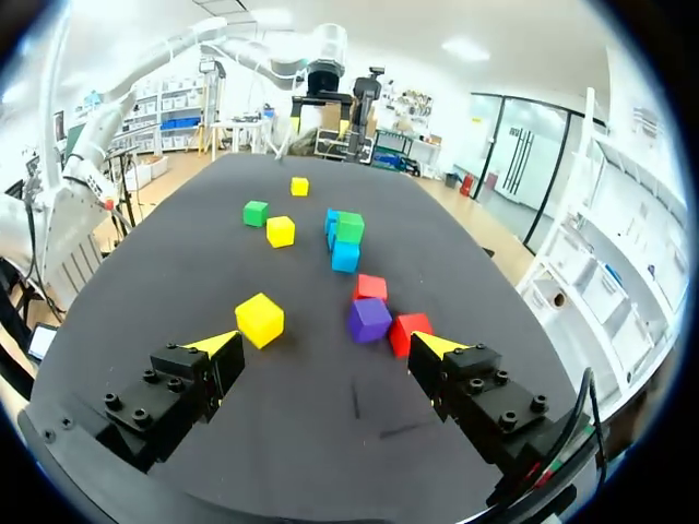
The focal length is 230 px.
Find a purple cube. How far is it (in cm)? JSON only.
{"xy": [369, 319], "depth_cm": 19.8}
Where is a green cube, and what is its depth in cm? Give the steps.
Location: (351, 223)
Opposite edges: (336, 226), (362, 229)
Apparent span = √((362 − 336)² + (229 − 226)²) = 26 px
Physical span ≈ 3.2 cm
Depth = focal length × physical span / apparent span = 230 × 3.2 / 26 = 28.3 cm
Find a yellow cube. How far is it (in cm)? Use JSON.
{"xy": [258, 316], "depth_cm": 17.8}
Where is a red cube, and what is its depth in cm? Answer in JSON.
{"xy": [406, 324], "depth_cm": 19.8}
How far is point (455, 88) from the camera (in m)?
3.494
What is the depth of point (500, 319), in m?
0.261
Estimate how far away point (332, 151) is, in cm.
364.3
